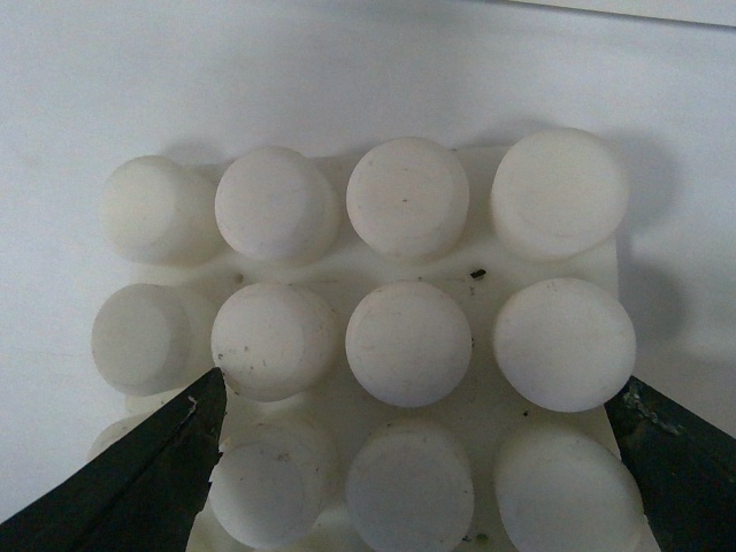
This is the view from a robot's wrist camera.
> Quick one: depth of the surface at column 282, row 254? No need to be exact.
About 10 centimetres.
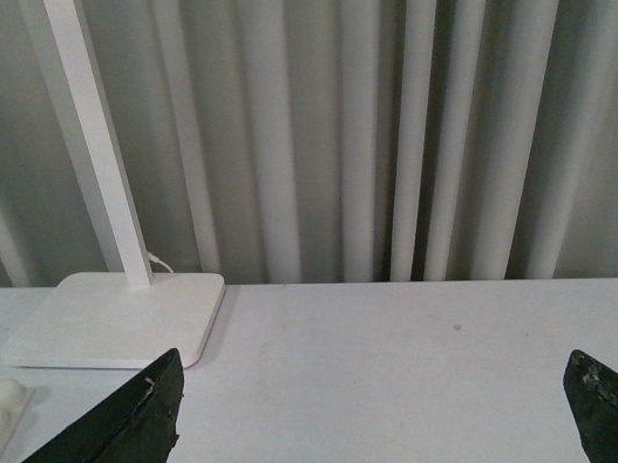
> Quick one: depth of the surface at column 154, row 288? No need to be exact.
About 58 centimetres.
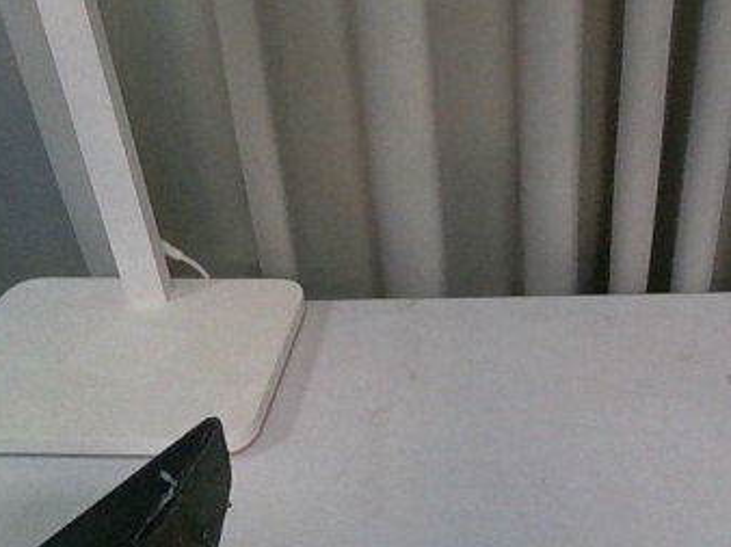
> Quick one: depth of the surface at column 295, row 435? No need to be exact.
About 51 centimetres.
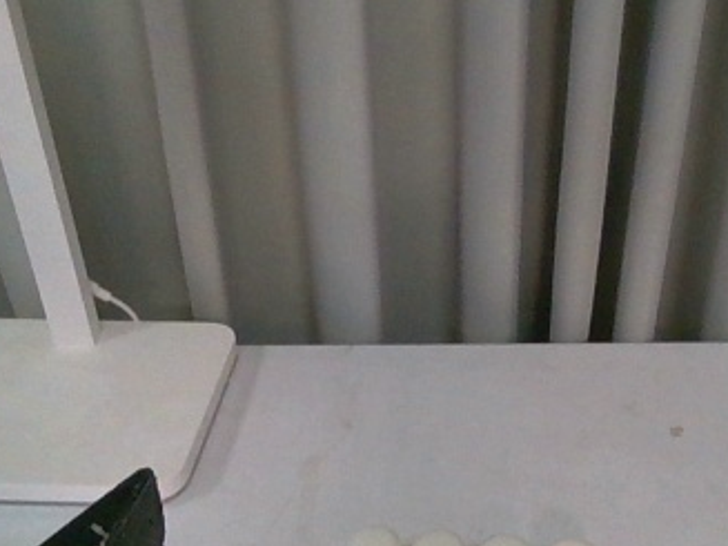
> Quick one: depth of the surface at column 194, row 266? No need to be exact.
About 63 centimetres.
